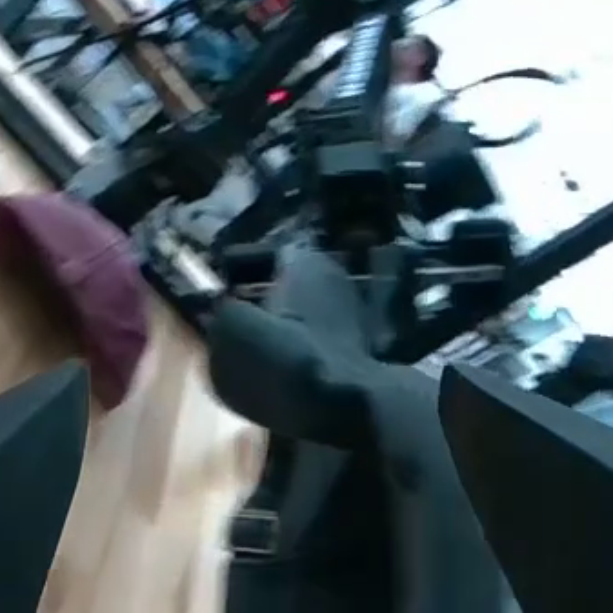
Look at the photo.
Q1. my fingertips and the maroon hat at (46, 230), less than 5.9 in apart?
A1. No

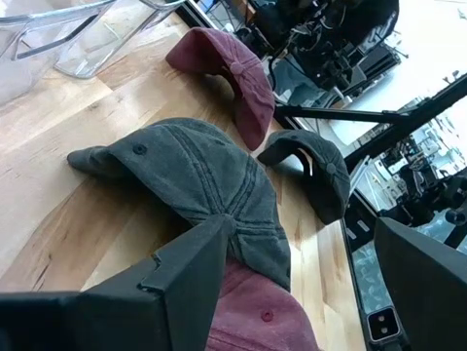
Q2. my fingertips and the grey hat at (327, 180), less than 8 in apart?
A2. No

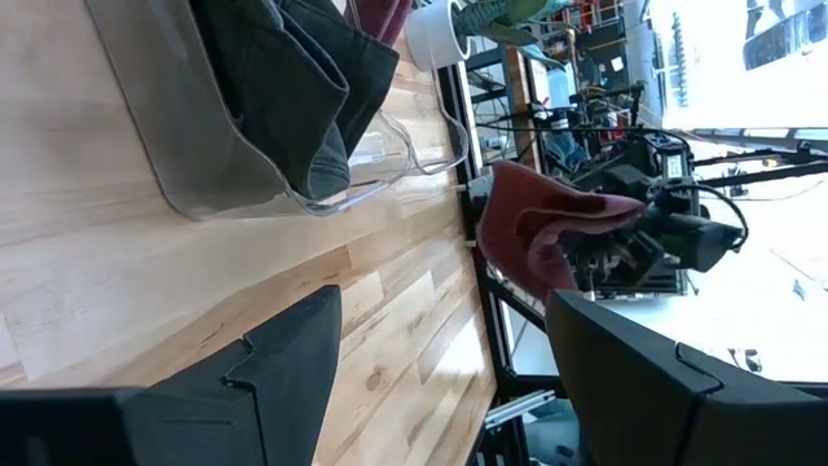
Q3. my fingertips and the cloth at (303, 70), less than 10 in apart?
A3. Yes

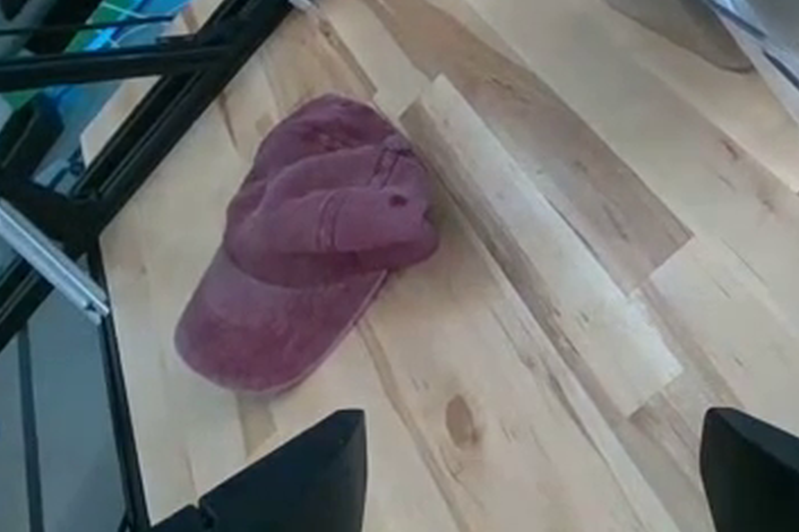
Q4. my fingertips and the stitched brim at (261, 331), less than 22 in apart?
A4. Yes

